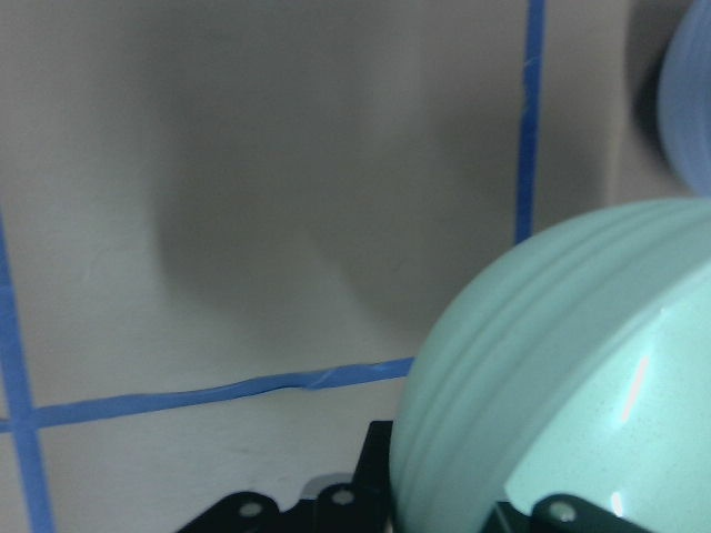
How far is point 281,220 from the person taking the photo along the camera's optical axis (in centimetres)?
23.2

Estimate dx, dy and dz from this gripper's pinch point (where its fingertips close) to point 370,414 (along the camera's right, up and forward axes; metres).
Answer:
(-0.006, -0.018, 0.105)

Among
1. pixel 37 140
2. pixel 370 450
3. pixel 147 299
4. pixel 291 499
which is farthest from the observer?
pixel 291 499

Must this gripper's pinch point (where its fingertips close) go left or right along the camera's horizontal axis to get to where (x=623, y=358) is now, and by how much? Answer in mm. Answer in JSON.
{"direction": "right", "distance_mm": 68}

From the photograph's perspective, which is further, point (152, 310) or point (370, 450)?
point (152, 310)

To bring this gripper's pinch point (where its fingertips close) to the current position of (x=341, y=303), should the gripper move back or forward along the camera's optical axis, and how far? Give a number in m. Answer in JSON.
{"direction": "forward", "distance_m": 0.088}

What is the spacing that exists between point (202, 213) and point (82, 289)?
59mm

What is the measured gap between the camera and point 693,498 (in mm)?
170

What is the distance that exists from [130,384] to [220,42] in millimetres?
152

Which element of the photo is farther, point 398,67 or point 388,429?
point 398,67

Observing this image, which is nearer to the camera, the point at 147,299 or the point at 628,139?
the point at 147,299

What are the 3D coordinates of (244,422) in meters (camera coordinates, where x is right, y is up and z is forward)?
(-0.054, -0.073, 0.246)

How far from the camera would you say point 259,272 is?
234mm

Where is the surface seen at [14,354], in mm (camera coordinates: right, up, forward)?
(-143, -36, 214)

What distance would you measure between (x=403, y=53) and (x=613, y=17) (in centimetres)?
11.1

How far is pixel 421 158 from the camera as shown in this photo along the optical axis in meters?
0.244

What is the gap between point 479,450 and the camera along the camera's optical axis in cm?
9.6

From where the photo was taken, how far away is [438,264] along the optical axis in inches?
10.20

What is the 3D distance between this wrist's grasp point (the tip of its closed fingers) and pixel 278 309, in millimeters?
102

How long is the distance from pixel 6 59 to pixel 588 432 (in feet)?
0.802

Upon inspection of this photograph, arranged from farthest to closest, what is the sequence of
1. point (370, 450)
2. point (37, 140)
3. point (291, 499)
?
point (291, 499), point (37, 140), point (370, 450)

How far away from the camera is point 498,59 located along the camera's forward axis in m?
0.243

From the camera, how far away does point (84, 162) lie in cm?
20.6

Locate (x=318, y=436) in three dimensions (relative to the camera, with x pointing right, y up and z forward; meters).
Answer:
(-0.020, -0.085, 0.259)

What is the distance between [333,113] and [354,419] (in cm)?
15.0

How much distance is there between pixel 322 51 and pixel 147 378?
0.163 meters

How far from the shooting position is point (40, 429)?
22.3 centimetres
